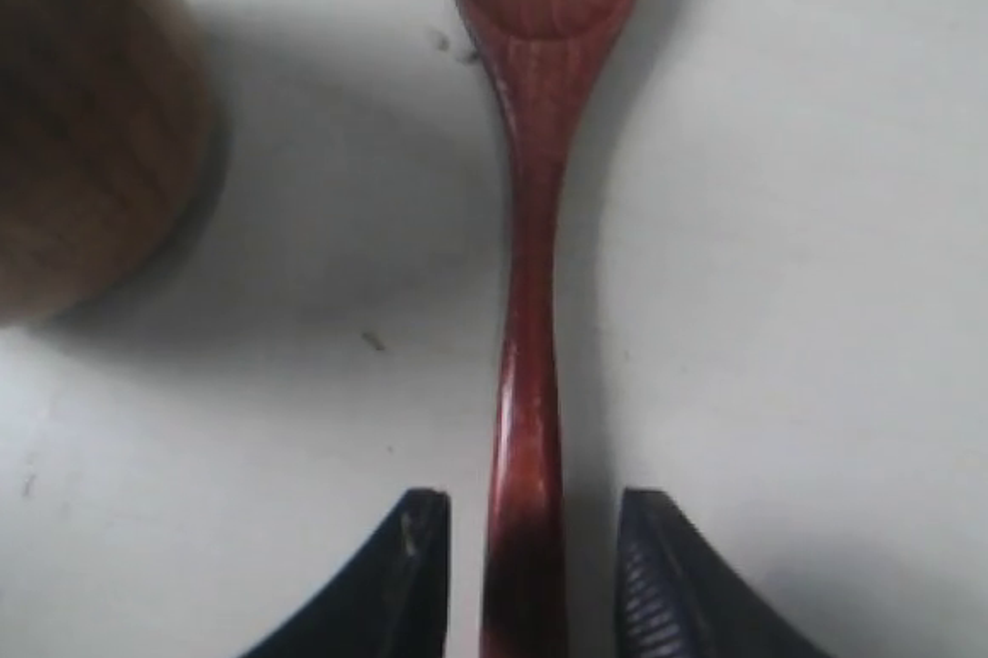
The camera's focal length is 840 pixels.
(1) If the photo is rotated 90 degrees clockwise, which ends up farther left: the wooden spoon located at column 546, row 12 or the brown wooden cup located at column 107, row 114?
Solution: The brown wooden cup
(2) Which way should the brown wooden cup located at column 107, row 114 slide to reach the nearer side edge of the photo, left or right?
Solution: Left
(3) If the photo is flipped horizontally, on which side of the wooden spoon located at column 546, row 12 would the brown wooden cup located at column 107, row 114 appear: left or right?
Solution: Right
